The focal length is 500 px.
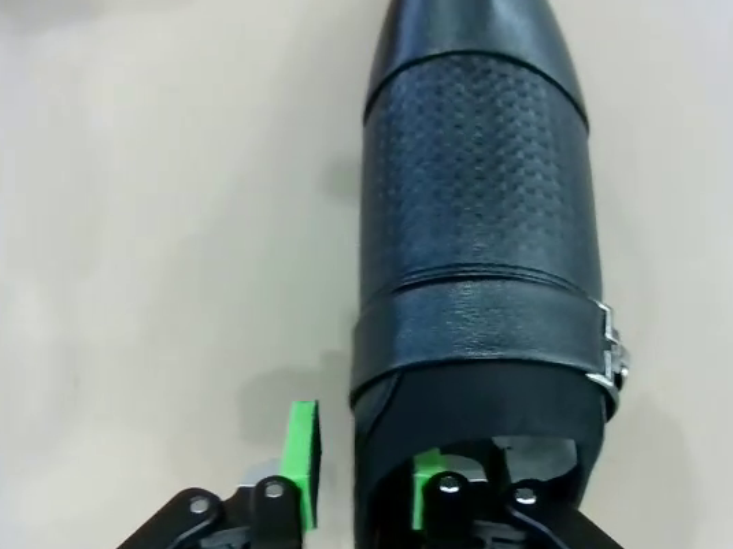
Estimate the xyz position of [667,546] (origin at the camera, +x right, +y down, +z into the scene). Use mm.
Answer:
(174, 154, 217)

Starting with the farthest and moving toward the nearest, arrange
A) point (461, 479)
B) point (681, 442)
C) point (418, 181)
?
point (681, 442), point (418, 181), point (461, 479)

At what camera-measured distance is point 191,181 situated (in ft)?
0.66

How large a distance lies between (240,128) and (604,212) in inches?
6.24

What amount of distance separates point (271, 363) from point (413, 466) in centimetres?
10.8

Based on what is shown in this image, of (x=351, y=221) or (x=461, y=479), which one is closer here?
(x=461, y=479)

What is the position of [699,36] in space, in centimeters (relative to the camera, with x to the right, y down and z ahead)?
(16.1, -11.7, 18.3)

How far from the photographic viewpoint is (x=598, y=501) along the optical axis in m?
0.21

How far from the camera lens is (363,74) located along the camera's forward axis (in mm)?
193

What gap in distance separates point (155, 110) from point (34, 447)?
0.19 metres

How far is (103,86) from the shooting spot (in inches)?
7.71

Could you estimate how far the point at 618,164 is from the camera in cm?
19.4

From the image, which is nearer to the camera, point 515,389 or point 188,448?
point 515,389

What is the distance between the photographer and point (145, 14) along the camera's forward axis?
7.51 inches

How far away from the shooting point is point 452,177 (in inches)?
5.23

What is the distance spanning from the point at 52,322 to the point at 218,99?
13.5 centimetres

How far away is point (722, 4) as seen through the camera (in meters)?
0.18

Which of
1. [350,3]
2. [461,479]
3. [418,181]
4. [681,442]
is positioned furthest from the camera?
[681,442]

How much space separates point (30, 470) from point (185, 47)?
242 millimetres

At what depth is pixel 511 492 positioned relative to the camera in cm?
9.7

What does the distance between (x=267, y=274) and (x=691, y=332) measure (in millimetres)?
198

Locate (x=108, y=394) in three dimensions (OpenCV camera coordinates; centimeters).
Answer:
(-12.5, 5.8, 21.5)
